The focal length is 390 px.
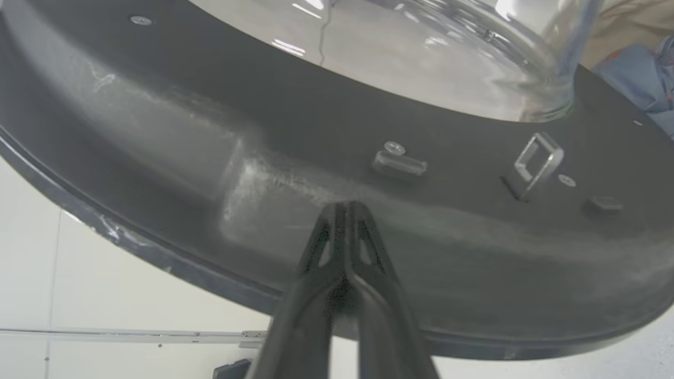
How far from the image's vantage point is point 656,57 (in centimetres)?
35.4

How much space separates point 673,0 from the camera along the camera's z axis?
33.7 centimetres

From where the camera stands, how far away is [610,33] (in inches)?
16.83

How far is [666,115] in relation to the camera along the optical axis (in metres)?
0.337

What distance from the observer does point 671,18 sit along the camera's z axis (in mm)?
360

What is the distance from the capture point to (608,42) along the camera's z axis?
43.6cm

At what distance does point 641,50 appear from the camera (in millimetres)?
365

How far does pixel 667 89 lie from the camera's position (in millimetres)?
340

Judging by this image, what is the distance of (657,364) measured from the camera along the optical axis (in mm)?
483
